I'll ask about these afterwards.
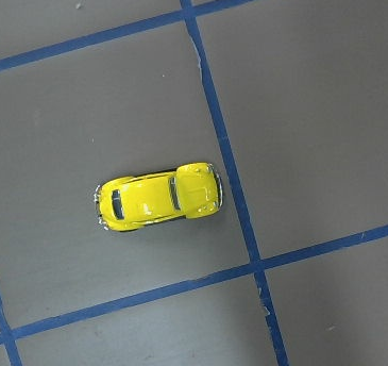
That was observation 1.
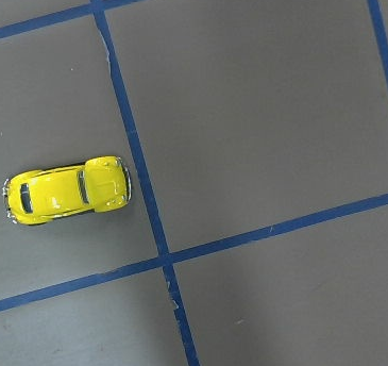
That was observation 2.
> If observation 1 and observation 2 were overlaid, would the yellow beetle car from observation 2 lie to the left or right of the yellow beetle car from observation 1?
Left
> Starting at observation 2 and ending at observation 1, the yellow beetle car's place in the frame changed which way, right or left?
Right
